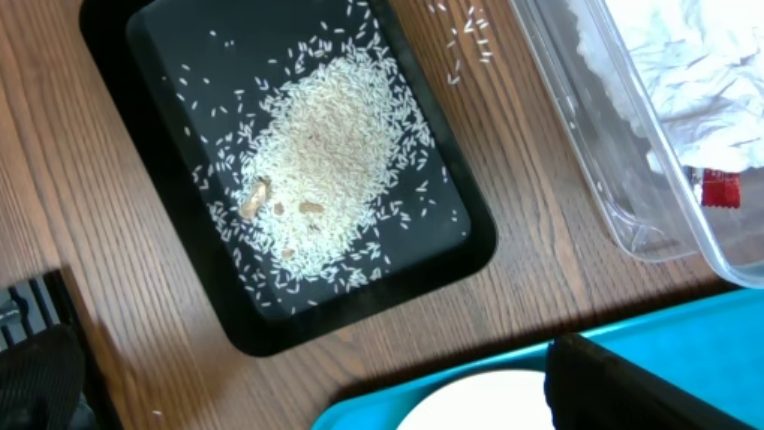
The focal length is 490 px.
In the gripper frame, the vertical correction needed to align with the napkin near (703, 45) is 2.4 centimetres up.
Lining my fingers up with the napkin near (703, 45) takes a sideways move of 20.9 centimetres to the right.
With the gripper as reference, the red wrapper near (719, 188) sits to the right.
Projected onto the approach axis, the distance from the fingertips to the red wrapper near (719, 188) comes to 15.5 centimetres.
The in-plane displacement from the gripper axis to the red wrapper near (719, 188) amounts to 21.2 centimetres to the right and 4.2 centimetres down.
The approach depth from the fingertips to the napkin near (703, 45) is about 19.6 centimetres.
